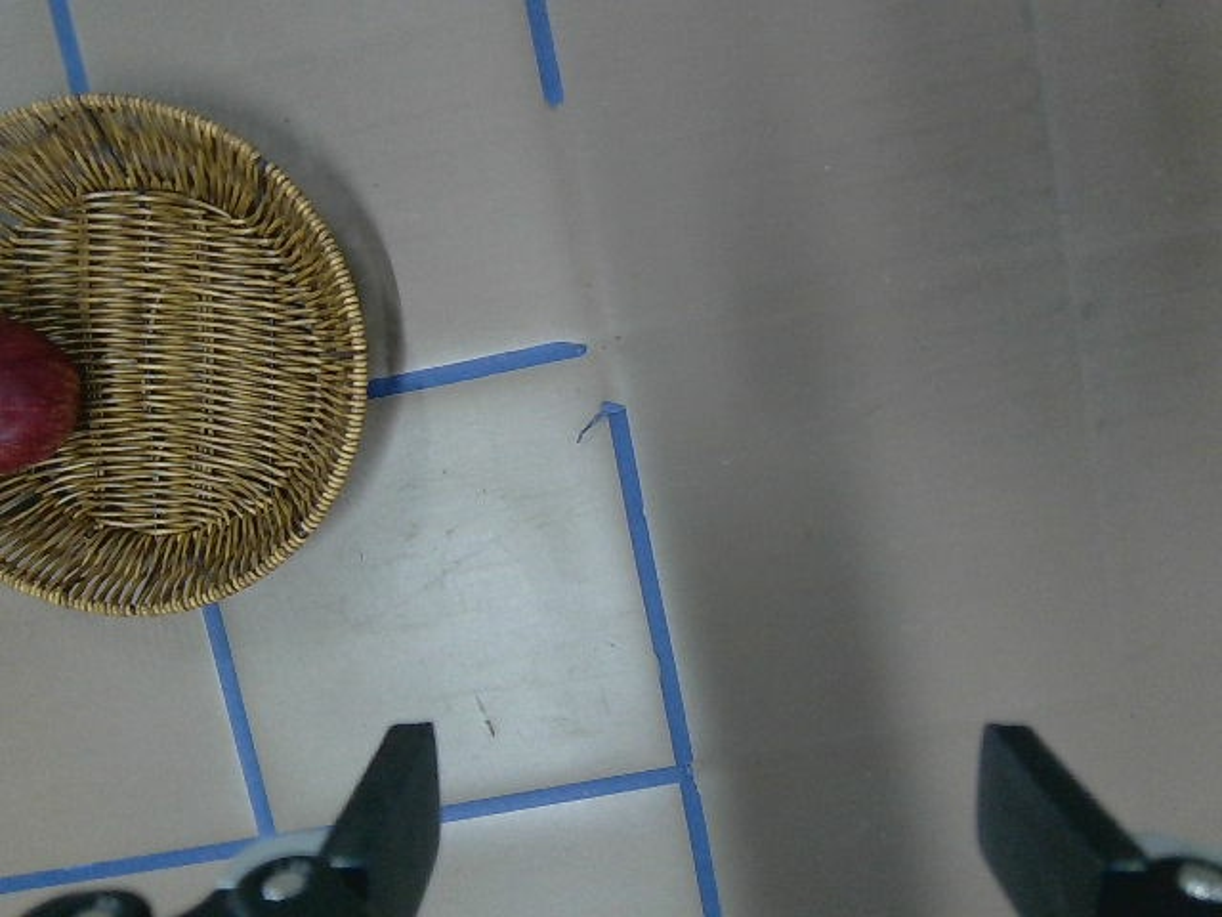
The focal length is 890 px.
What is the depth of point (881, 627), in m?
0.475
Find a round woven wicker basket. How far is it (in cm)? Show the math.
Position in the image: (163, 253)
Edges: (183, 111), (183, 610)
Apparent span = 610 - 111 = 499 px
True span: about 24.1 cm
Depth = focal length * true span / apparent span = 890 * 24.1 / 499 = 43.0 cm
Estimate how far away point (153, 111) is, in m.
0.418
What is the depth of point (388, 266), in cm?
45.3
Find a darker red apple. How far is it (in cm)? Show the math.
Position in the image: (41, 381)
Edges: (40, 333), (40, 461)
Apparent span = 461 - 333 = 128 px
True span: about 6.3 cm
Depth = focal length * true span / apparent span = 890 * 6.3 / 128 = 43.8 cm
